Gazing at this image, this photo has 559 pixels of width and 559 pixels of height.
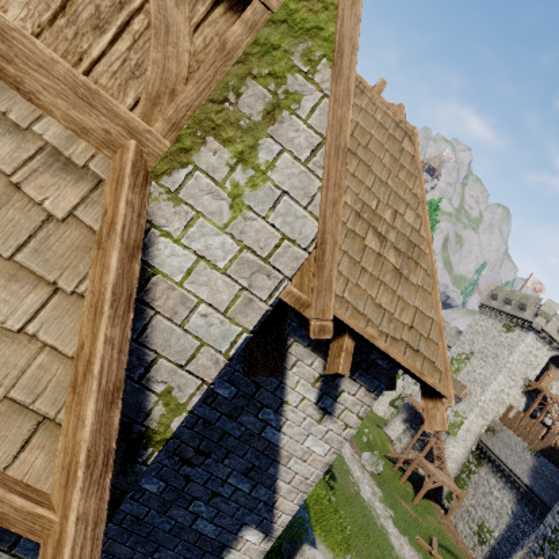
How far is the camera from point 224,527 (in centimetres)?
608

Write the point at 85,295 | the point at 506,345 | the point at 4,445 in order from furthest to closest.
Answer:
1. the point at 506,345
2. the point at 85,295
3. the point at 4,445

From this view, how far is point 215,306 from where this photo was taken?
246 cm

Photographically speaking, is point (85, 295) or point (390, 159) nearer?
point (85, 295)

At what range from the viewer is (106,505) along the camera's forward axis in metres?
1.81

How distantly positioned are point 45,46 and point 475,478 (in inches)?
1889

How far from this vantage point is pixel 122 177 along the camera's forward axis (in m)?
2.18

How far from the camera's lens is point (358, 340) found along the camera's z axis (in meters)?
5.88

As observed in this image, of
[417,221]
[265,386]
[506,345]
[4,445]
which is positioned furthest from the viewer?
[506,345]

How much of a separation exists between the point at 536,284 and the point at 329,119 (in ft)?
188

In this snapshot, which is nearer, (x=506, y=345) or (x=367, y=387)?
(x=367, y=387)

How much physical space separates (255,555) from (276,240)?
554 centimetres

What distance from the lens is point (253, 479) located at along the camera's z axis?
19.8ft

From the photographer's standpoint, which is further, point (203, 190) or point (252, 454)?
point (252, 454)

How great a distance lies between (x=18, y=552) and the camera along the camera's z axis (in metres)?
2.56

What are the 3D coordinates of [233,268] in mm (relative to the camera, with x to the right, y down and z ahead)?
(-237, -64, 2435)

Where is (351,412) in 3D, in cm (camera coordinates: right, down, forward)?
(104, 185, 605)

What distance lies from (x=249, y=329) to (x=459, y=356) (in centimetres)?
5271

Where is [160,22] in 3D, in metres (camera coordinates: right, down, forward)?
(-0.59, -1.32, 2.26)

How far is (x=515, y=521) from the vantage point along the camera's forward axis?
108 ft

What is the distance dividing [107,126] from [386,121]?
215 inches

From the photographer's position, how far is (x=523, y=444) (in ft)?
120

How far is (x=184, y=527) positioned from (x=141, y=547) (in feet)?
1.87
